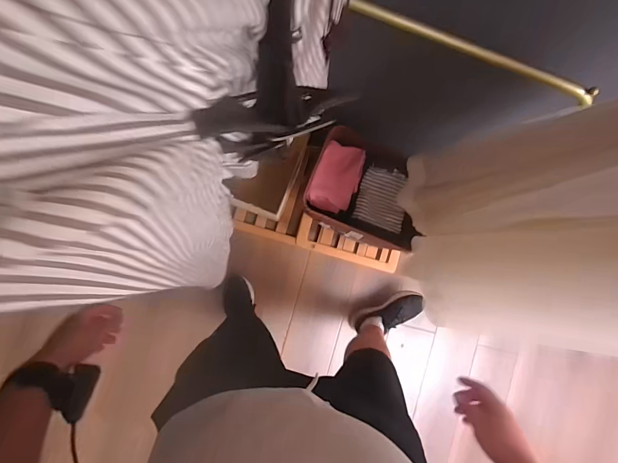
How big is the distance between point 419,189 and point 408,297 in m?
0.606

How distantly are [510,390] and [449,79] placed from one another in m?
1.320

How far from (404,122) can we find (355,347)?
0.711m

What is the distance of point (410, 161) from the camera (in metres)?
0.832

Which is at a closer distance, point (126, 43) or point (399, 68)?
point (126, 43)

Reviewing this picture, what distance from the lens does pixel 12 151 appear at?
0.096m

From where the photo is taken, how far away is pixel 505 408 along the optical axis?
535 mm

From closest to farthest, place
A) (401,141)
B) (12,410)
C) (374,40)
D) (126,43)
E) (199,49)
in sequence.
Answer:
(126,43)
(199,49)
(12,410)
(374,40)
(401,141)

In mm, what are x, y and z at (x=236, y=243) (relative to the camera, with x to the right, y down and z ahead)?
(-272, 44, 1351)

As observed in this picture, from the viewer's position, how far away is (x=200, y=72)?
0.161 meters

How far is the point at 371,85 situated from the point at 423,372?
1.135 metres

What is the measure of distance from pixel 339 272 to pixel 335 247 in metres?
0.233

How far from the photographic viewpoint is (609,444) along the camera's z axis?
4.956ft

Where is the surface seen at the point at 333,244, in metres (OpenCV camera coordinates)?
(0.087, 0.045, 1.202)

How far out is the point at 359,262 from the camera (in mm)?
1195

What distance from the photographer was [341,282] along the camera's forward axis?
1.411 metres

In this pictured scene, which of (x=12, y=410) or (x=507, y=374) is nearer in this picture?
(x=12, y=410)

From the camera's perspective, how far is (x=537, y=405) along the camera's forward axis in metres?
1.475

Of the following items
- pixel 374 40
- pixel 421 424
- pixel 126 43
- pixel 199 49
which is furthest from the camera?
pixel 421 424

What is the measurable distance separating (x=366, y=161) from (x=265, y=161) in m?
0.337

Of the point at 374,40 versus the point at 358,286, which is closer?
the point at 374,40

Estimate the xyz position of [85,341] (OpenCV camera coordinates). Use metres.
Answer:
(-0.347, 0.171, 0.571)

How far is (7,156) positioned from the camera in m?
0.095
